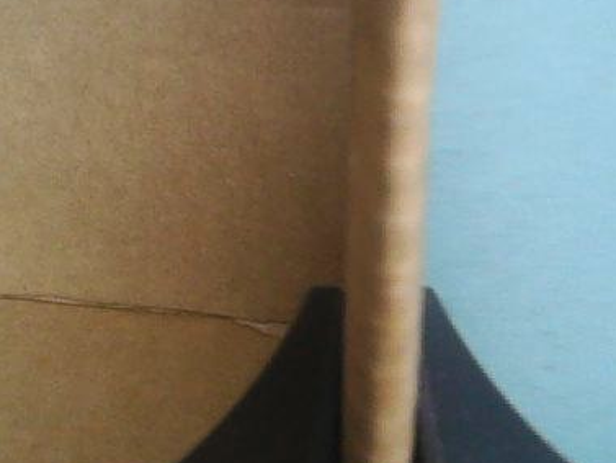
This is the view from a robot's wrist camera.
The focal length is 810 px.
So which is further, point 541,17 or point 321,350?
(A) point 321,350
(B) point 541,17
B
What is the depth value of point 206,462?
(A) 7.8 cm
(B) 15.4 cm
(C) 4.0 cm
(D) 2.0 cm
A
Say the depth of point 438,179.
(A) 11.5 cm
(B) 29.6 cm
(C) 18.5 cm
B
